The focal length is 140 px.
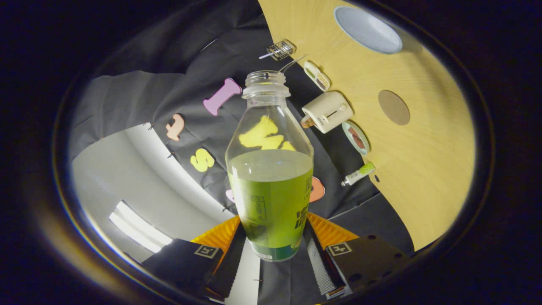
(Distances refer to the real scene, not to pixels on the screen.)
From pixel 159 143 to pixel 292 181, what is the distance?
1576mm

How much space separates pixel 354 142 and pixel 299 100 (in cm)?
43.0

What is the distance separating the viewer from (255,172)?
71 millimetres

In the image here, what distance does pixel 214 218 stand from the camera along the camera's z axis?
1.522m

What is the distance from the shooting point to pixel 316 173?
92.9cm

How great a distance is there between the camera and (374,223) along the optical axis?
0.682 m

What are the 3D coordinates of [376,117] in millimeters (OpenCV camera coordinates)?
(368, -159, 373)

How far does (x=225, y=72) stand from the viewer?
0.664m

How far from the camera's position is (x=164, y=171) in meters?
1.212

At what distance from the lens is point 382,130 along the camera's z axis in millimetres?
388

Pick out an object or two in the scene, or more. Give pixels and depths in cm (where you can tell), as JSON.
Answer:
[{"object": "wooden table", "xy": [423, 169]}, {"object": "pale blue cup", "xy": [367, 29]}, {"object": "ceiling light strip", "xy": [139, 232]}, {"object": "cream toaster", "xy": [328, 111], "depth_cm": 50.8}, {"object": "green-capped tube", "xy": [359, 173], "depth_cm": 67.6}, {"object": "round brown coaster", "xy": [394, 107]}]

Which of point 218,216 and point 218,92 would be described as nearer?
point 218,92

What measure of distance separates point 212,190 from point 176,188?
622mm

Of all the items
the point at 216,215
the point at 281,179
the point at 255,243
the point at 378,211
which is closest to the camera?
the point at 281,179

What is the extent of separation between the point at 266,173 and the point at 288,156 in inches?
0.62

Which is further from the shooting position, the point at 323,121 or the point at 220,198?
the point at 220,198

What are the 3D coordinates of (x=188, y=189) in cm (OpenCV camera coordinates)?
(-100.5, 46.3, 131.1)

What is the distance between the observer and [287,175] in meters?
0.072
